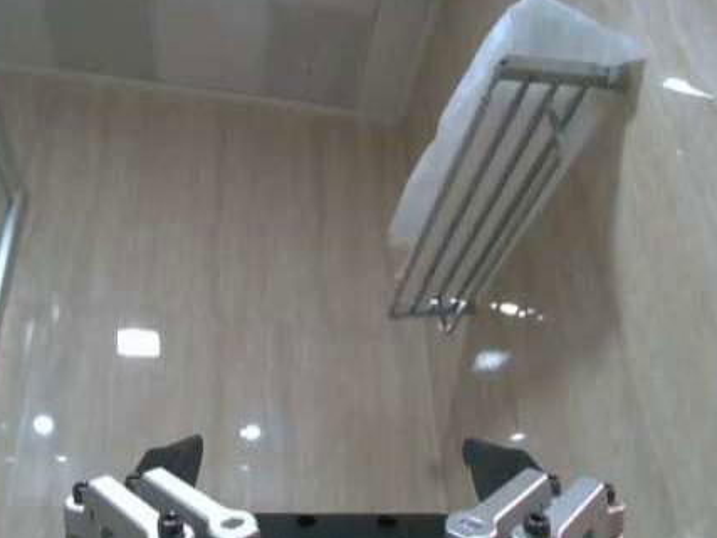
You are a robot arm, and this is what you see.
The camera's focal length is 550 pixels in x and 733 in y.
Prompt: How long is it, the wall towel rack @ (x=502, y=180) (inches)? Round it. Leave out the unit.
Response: 22

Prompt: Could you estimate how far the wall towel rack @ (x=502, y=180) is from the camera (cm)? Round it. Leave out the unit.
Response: 93

